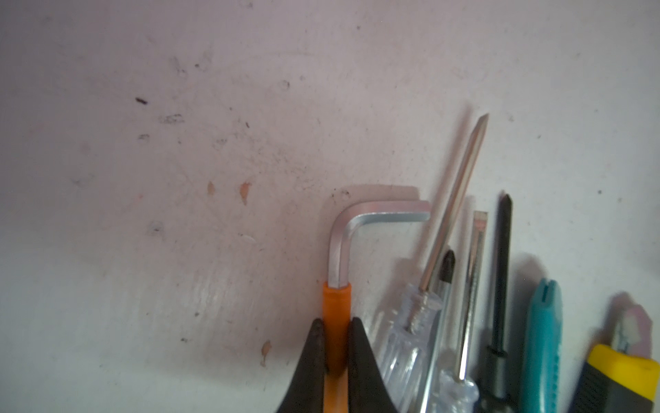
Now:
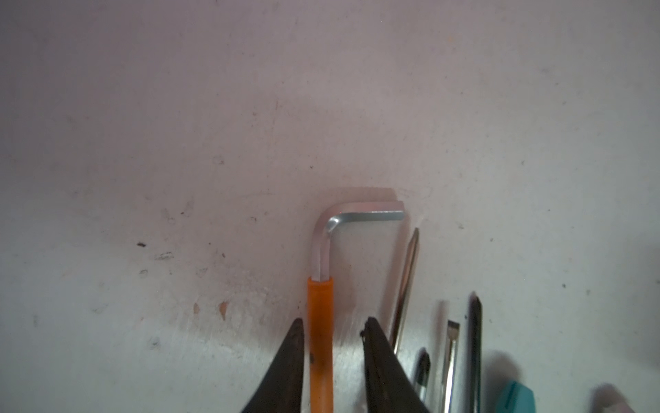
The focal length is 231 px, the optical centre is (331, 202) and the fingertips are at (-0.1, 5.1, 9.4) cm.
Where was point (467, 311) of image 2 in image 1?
[495, 210]
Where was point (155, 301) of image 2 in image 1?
[159, 176]
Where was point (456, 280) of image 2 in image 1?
[501, 178]
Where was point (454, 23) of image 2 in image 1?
out of view
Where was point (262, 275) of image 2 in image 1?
[293, 154]
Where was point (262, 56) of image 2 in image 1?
out of view
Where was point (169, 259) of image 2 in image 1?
[178, 123]
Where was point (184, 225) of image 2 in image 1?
[198, 82]
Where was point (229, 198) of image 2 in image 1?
[257, 53]
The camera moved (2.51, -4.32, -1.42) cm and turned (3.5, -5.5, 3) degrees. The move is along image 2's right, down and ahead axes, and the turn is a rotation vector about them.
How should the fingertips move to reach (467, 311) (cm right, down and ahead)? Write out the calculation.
Same point in image 1: (495, 210)
Lens distortion: small
With the camera's turn undone = (495, 210) rotated by (-3.5, 5.5, -3) degrees = (532, 215)
Parallax in y = 215 - 311 = -96 px
Pixels from centre = 215 - 202 = 13 px
Depth = (focal length * move down - pixels from centre * move ahead) / parallax = (231 * (-4.32) - 13 * (-1.42)) / (-96) = (-997.92 - (-18.46)) / (-96) = -979.46 / (-96) = 10.2 cm
Right of the camera: about 6.0 cm
Down from the camera: about 4.5 cm
Offset = (right, down, depth) - fingertips = (6.0, 4.5, 10.2) - (-0.1, 5.1, 9.4) = (6.1, -0.6, 0.8) cm
Between the fingers? no
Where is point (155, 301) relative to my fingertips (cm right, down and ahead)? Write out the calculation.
Same point in image 1: (159, 176)
Lens distortion: small, but non-square pixels can throw off triangulation
Depth by eye: about 10.6 cm
Right of the camera: about -8.1 cm
Down from the camera: about 4.2 cm
Offset = (right, down, depth) - fingertips = (-8.1, 4.2, 10.6) - (-0.1, 5.1, 9.4) = (-8.0, -0.9, 1.2) cm
Between the fingers? no
